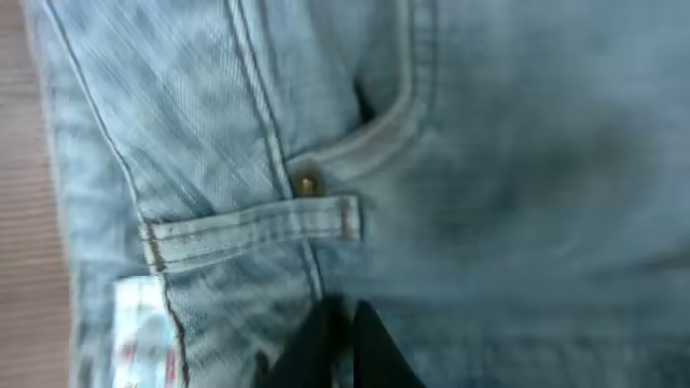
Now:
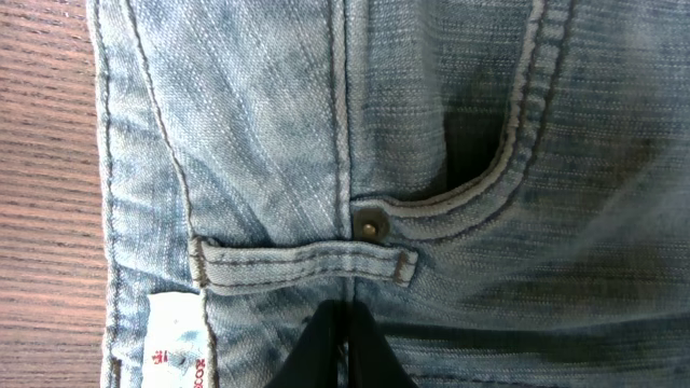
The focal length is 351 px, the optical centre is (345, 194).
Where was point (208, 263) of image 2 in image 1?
moved
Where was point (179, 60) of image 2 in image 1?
moved
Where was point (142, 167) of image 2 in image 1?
moved
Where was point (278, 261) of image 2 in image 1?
moved
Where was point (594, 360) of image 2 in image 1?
out of view
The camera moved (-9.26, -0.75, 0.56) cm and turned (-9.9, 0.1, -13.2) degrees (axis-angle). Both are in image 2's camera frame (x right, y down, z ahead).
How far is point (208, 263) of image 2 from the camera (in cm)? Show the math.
In image 1: it moved, so can't triangulate
Estimated depth ≈ 9.2 cm
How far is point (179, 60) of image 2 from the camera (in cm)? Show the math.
In image 1: it moved, so can't triangulate
Estimated depth ≈ 8.1 cm
